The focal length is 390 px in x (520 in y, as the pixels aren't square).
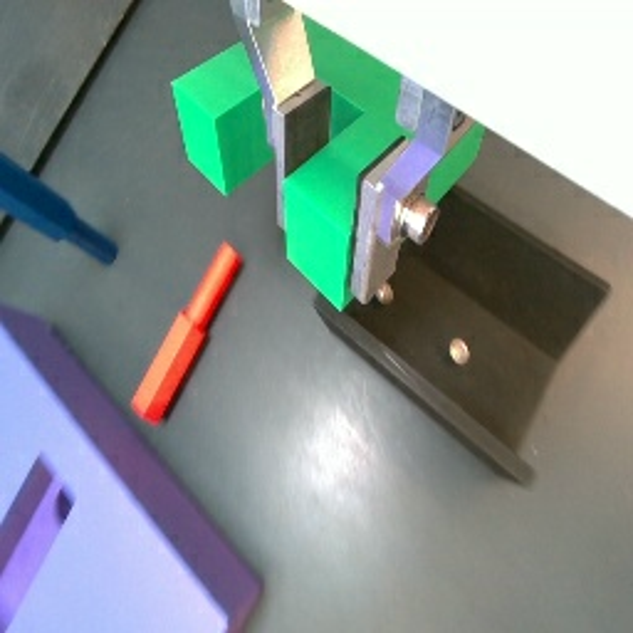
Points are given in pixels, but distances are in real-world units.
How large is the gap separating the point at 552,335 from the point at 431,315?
64 mm

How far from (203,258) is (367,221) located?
7.40 inches

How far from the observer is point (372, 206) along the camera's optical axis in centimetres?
11.6

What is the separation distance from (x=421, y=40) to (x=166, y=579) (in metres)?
0.206

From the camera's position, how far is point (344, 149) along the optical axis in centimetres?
15.0

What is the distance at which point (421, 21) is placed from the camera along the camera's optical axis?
7.2 cm

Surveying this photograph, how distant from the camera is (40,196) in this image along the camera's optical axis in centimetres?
23.3

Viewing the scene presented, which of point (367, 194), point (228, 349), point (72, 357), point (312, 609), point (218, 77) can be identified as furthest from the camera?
point (72, 357)

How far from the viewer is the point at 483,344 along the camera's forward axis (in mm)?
225

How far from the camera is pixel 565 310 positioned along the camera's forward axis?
201mm

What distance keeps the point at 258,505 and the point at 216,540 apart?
0.095ft

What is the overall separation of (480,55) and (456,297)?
177 mm

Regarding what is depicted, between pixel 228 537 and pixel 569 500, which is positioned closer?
pixel 569 500

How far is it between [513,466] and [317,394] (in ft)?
0.376

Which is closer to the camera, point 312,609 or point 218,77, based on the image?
point 218,77

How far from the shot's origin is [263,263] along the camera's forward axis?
27.1 centimetres

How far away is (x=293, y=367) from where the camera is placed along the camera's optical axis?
10.00 inches

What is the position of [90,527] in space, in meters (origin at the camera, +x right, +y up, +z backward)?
(-0.118, -0.085, -0.208)

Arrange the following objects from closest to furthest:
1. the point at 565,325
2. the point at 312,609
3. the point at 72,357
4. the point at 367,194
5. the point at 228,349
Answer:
1. the point at 367,194
2. the point at 565,325
3. the point at 312,609
4. the point at 228,349
5. the point at 72,357

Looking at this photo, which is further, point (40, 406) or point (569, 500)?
point (40, 406)

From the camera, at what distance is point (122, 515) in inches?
8.06

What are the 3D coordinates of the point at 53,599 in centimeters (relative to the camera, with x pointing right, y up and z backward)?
(-13.7, -11.3, -20.5)

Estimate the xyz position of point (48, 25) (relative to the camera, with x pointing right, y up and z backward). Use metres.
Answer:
(-0.211, 0.178, -0.311)
